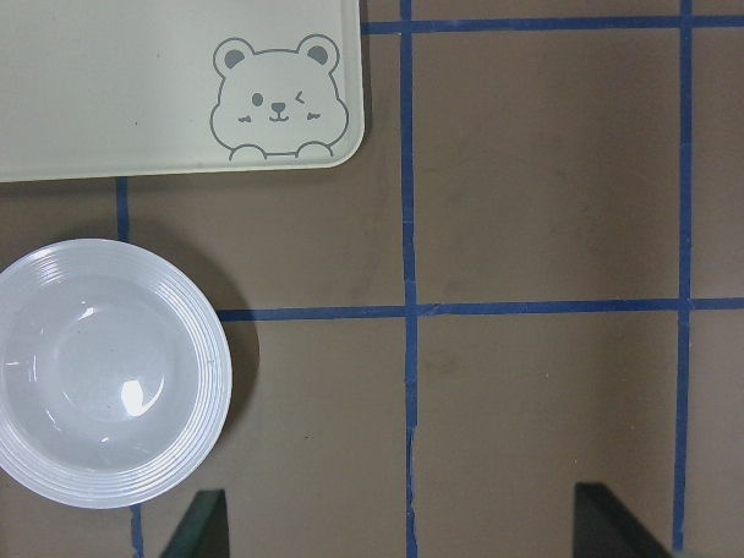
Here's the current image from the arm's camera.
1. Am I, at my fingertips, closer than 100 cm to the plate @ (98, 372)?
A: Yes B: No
A
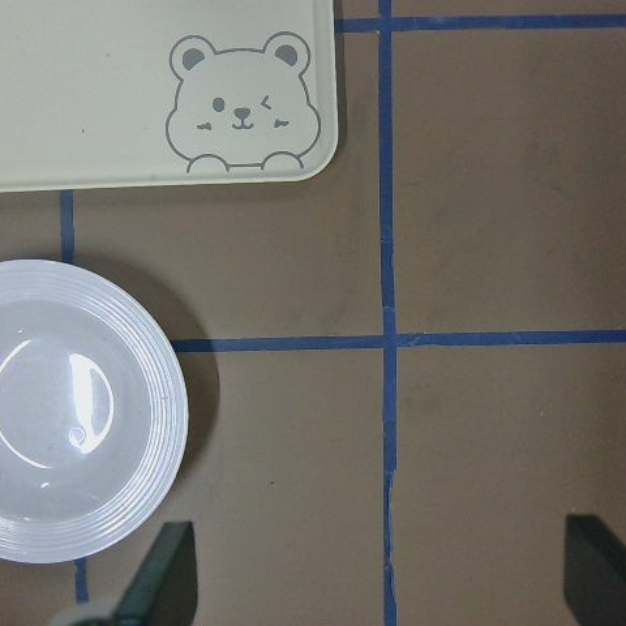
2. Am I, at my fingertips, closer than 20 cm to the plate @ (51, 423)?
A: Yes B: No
B
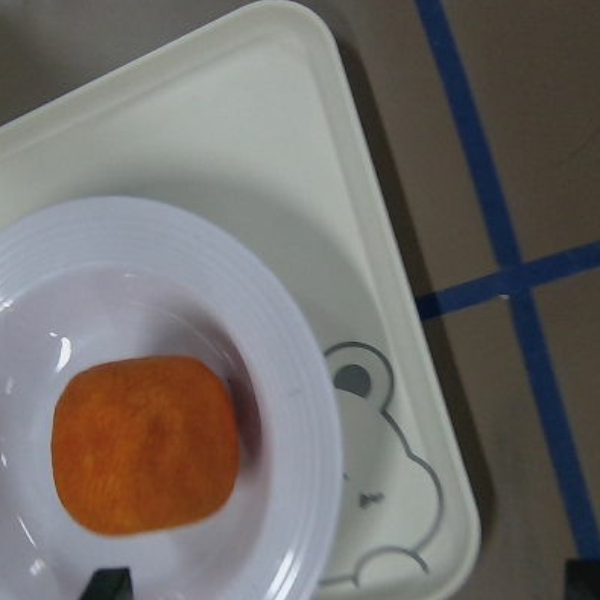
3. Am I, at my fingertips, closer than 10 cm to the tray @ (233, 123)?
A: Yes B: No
B
